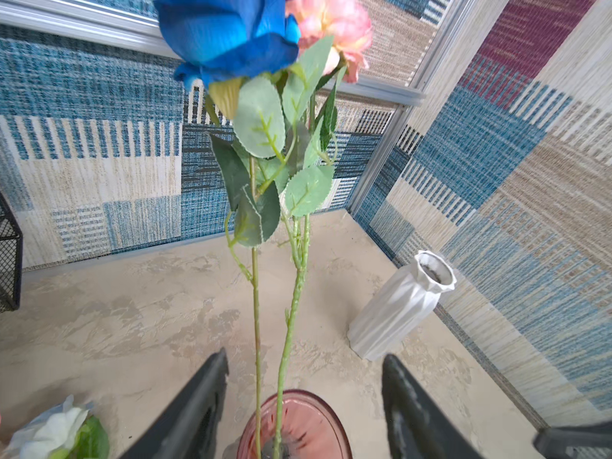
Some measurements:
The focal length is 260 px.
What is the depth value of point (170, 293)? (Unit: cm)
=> 48.7
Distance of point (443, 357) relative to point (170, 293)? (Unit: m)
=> 0.608
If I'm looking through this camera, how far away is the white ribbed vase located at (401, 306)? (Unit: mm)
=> 425
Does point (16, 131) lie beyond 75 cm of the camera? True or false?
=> false
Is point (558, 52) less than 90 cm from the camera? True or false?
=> true
